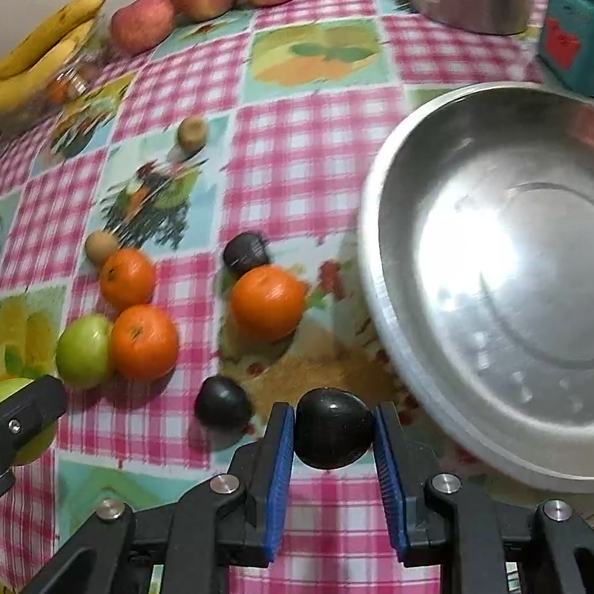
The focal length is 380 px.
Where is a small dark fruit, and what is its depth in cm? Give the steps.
Pixel: (224, 406)
Edge pixels: (198, 393), (250, 417)
Span in pixels = √((250 − 198)² + (417 − 393)²) = 57 px
True span ≈ 2.7 cm
Depth = focal length × true span / span in pixels = 380 × 2.7 / 57 = 18.0 cm
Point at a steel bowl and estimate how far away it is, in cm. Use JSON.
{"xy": [546, 279], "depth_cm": 17.9}
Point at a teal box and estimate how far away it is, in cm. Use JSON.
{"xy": [590, 54], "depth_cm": 17.0}
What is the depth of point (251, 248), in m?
0.187
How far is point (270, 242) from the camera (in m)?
0.208
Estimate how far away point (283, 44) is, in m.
0.263
